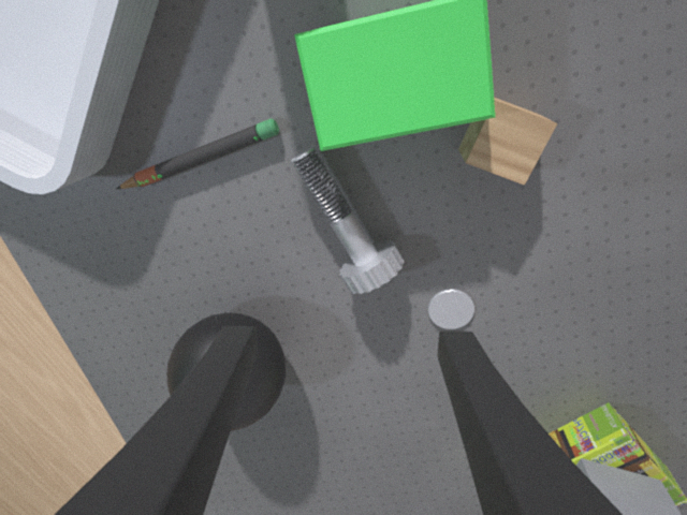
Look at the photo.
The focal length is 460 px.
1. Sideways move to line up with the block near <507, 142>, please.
Right: 6 centimetres.
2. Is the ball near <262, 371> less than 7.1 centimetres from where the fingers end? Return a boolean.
False
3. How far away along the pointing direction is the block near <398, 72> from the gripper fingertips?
About 8 centimetres.
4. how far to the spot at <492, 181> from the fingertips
About 13 centimetres.
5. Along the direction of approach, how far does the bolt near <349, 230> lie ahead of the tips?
About 10 centimetres.
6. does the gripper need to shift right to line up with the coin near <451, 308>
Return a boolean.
True
